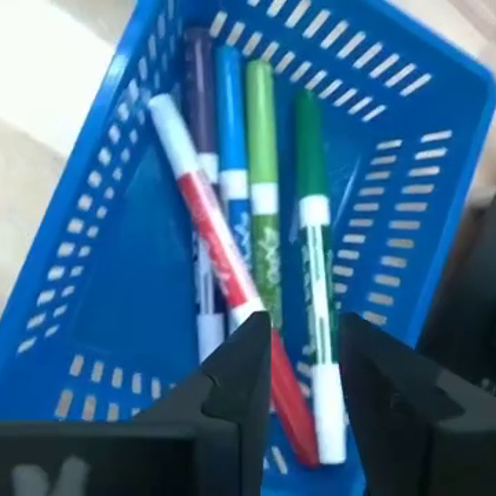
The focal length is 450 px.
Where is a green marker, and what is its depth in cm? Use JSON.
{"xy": [329, 408], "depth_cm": 14.2}
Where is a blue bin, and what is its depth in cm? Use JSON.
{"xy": [93, 345], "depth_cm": 16.3}
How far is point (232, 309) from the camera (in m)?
0.150
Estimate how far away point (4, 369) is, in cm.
10.7
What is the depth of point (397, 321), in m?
0.147
